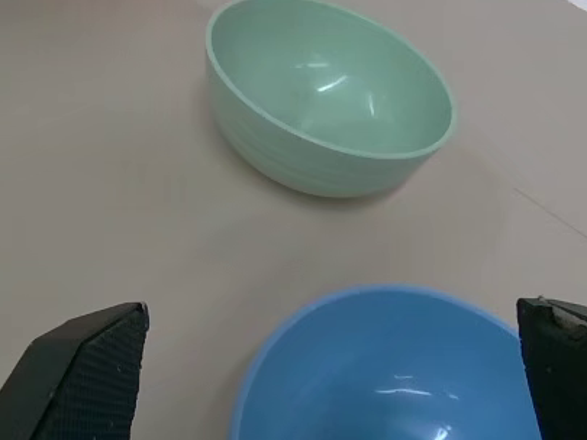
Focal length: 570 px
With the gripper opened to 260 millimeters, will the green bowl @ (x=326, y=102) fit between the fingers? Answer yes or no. Yes.
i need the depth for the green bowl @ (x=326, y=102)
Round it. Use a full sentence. The estimated depth of the green bowl @ (x=326, y=102) from the camera is 32 centimeters.
